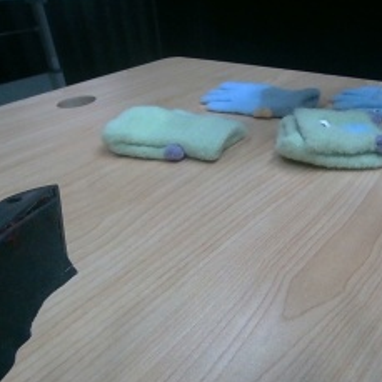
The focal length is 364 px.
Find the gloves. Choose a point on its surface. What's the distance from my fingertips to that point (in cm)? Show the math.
Where the fingertips would meet: at (238, 212), depth ≈ 11.4 cm
Gloves: at (175, 134), depth ≈ 30.1 cm
Ahead = object depth − fingertip depth = 30.1 − 11.4 = 18.7 cm
Right of the fingertips ≈ -3.5 cm
Down from the fingertips ≈ -5.3 cm
Total distance = √(ahead² + right² + down²) = √(18.7² + (-3.5)² + (-5.3)²) = 19.7 cm
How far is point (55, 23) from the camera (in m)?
1.577
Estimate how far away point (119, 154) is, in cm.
31.6
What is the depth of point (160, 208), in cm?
24.1
